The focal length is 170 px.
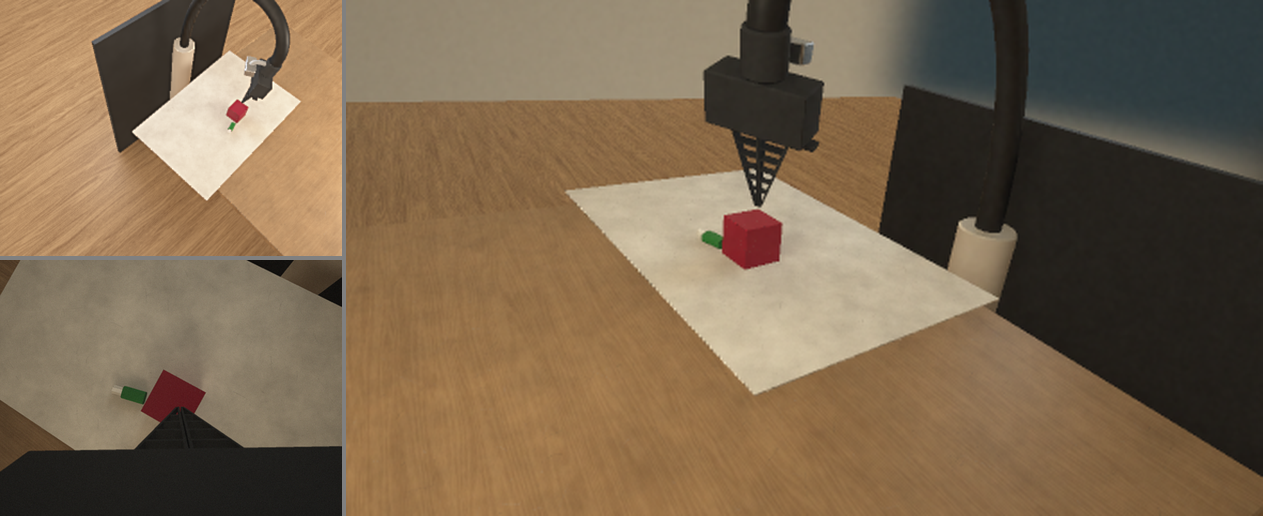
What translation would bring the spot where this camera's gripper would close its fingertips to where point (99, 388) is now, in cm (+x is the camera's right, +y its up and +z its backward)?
(-11.5, 2.0, -8.7)

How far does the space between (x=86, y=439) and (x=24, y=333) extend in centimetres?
19.2

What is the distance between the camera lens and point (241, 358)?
24.1 centimetres

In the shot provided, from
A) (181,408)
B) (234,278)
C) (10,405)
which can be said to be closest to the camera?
(181,408)

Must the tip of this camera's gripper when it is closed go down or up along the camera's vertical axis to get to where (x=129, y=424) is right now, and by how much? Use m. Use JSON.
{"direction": "down", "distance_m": 0.032}

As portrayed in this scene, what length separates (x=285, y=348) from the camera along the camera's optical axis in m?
0.237

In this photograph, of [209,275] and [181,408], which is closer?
[181,408]

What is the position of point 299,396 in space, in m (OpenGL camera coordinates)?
(0.173, -0.012, -0.233)

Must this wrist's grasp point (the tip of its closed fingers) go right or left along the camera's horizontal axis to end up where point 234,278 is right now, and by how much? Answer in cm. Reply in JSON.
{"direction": "right", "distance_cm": 8.1}

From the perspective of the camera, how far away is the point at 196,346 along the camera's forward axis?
0.247 meters

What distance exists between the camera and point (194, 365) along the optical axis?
246mm

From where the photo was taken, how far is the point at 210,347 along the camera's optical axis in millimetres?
245

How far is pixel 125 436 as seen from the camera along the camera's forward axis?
0.252 m

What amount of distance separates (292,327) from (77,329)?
1.011 ft

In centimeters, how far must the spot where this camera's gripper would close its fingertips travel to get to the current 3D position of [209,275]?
20.5

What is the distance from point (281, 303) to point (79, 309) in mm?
293

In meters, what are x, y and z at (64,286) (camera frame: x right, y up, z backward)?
(-0.165, 0.156, -0.268)

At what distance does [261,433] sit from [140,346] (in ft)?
0.683

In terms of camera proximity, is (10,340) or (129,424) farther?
(10,340)

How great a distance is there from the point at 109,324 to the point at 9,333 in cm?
16.4

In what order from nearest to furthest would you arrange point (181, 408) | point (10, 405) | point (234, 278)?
point (181, 408) < point (234, 278) < point (10, 405)

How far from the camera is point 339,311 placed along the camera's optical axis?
0.762ft

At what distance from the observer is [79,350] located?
262mm

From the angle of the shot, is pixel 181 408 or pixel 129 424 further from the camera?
pixel 129 424

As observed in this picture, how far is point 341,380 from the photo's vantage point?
0.752 ft

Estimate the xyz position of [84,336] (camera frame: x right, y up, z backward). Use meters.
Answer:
(-0.131, 0.078, -0.262)
